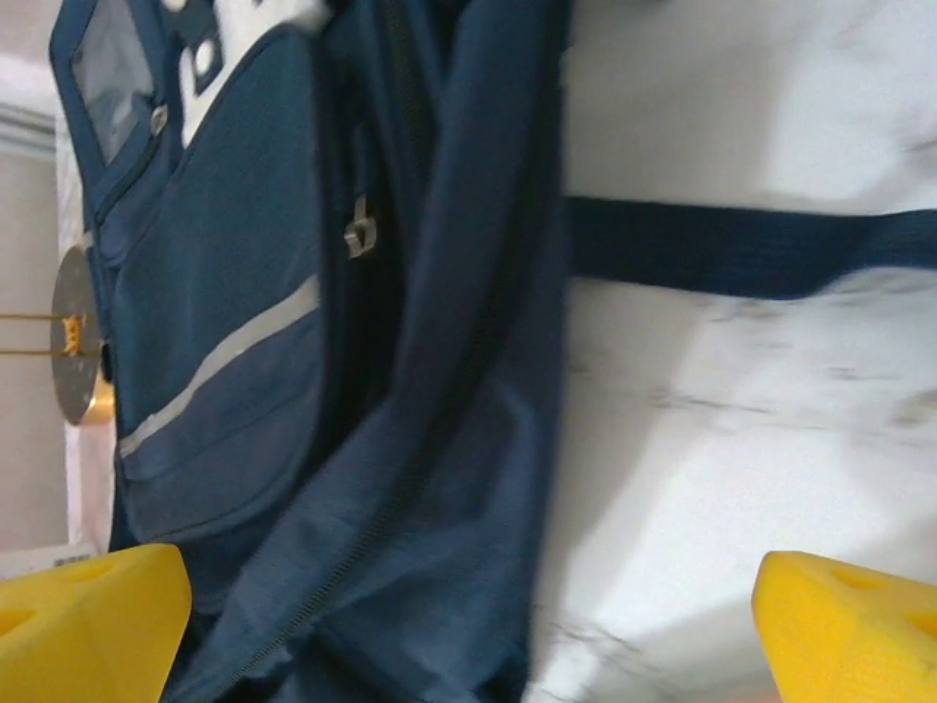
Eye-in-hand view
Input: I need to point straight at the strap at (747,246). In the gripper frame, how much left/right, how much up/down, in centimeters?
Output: 7.0 cm right, then 3.6 cm up.
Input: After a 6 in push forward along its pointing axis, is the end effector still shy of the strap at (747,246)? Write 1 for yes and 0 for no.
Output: 0
